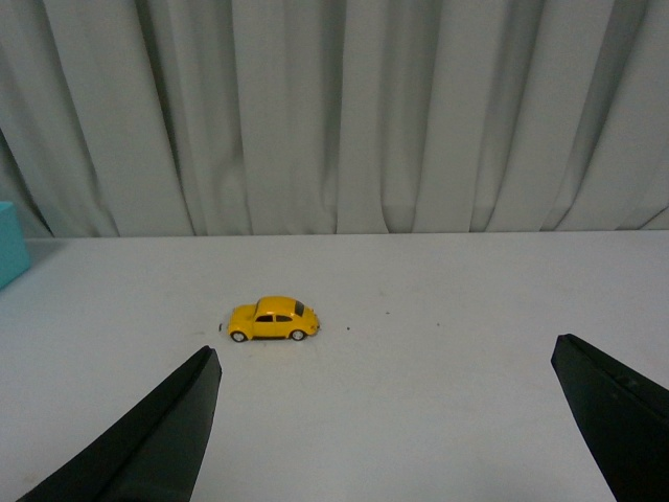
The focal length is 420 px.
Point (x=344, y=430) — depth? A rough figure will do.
39 cm
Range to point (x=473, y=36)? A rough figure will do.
51 cm
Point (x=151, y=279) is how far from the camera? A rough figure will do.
63 cm
